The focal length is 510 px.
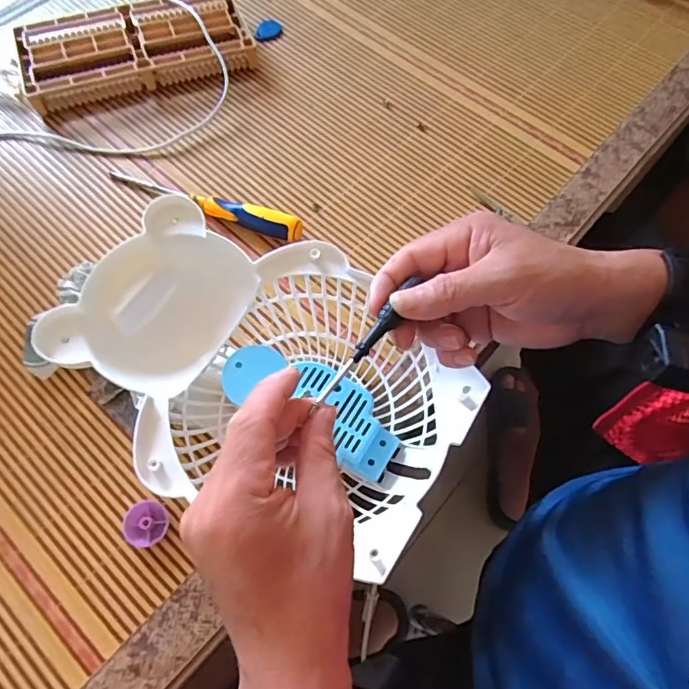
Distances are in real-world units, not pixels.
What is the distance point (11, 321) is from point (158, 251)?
18.4 centimetres

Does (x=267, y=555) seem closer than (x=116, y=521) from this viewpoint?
Yes

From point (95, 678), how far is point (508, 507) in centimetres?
67.7

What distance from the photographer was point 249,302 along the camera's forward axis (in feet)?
1.441

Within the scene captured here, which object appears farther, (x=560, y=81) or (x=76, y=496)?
(x=560, y=81)

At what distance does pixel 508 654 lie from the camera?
0.367 metres

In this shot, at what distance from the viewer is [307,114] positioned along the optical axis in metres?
0.623

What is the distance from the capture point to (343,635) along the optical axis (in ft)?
0.793

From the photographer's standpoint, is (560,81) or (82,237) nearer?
(82,237)

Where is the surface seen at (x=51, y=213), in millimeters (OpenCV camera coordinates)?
(-315, -140, 551)

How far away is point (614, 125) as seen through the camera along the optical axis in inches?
23.73

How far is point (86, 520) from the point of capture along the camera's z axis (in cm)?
42.5

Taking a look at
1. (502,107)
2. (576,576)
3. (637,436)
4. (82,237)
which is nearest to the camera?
(576,576)

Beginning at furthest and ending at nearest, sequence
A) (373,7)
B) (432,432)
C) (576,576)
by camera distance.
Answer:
(373,7) > (432,432) > (576,576)

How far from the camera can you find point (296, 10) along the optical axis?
686 mm

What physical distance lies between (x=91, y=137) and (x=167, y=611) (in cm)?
50.6

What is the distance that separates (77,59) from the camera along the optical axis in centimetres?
59.8

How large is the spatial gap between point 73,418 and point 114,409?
38 mm

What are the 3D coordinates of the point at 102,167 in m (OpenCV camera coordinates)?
(-0.269, -0.197, 0.569)

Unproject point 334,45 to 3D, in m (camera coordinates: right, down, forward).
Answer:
(-0.013, -0.387, 0.665)

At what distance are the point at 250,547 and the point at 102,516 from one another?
0.260 m

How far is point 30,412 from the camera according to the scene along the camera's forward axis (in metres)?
0.458

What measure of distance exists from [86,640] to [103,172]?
456 mm
